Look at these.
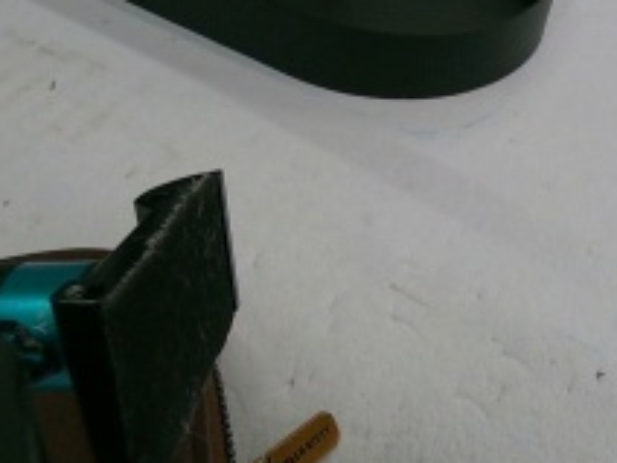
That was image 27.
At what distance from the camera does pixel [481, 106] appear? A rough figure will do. Looks like 248 millimetres.
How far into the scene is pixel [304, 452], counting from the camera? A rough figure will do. Close to 153 millimetres.
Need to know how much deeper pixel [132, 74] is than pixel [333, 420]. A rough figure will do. 97 millimetres more distance.
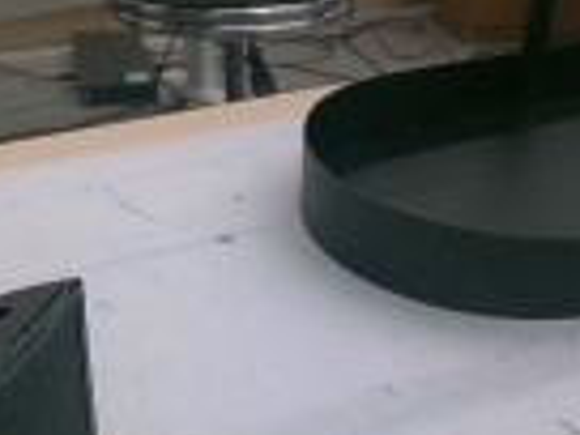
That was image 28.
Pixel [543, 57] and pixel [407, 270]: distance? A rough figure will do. roughly 178 millimetres
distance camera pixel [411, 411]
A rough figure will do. Approximately 254 millimetres.
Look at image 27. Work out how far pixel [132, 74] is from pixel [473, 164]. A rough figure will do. About 136 millimetres.
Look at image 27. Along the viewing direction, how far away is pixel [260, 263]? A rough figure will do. Its depth is about 199 millimetres.
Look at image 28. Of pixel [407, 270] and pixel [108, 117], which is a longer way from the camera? Farther: pixel [108, 117]
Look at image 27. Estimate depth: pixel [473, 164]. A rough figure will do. Estimated at 226 millimetres.
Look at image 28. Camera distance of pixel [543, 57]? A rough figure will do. It's 433 millimetres away.
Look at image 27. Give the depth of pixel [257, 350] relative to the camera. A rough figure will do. The camera is 180 millimetres from pixel [257, 350].
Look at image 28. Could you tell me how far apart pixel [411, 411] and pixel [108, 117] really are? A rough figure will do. 1962 millimetres or so.
